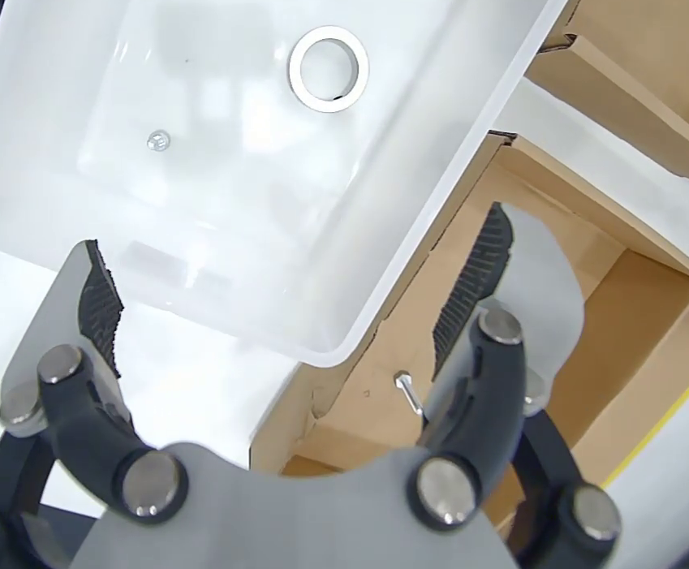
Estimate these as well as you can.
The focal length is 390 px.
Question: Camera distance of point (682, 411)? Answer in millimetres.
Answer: 1807 mm

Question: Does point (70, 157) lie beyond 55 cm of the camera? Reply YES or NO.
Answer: NO

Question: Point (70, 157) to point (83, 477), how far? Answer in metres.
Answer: 0.23 m

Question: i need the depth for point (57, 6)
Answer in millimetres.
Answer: 150 mm

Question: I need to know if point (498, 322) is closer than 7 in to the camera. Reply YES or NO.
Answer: YES

